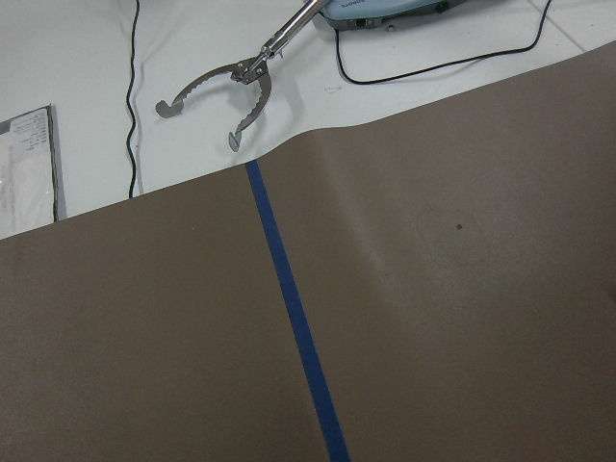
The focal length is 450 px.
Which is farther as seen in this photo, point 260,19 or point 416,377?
point 260,19

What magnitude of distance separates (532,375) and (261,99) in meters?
0.392

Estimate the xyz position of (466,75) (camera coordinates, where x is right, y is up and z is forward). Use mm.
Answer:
(187, 188, 531)

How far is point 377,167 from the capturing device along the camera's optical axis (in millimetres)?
337

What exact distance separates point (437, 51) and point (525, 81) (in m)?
0.222

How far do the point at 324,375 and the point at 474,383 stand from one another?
0.083 metres

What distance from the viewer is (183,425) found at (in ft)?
0.841

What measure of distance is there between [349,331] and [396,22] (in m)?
0.483

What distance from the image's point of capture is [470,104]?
14.14 inches

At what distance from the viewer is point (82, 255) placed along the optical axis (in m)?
0.333

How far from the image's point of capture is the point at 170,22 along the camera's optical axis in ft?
2.225

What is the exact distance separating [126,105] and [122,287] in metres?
0.359

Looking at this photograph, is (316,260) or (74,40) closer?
(316,260)

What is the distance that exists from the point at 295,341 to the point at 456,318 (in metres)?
0.097

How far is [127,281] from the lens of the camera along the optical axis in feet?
1.033

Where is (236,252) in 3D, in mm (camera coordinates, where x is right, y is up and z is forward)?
(-51, -13, 314)

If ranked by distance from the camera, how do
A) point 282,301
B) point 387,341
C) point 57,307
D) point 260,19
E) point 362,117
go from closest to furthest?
point 387,341, point 282,301, point 57,307, point 362,117, point 260,19

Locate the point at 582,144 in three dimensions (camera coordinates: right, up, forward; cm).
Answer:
(19.8, 6.4, 32.2)

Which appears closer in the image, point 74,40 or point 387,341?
point 387,341

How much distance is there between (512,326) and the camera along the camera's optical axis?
0.259 meters

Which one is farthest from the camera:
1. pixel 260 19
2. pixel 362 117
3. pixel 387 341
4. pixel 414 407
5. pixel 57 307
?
pixel 260 19

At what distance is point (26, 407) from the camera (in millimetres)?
276

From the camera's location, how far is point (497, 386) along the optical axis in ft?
0.798
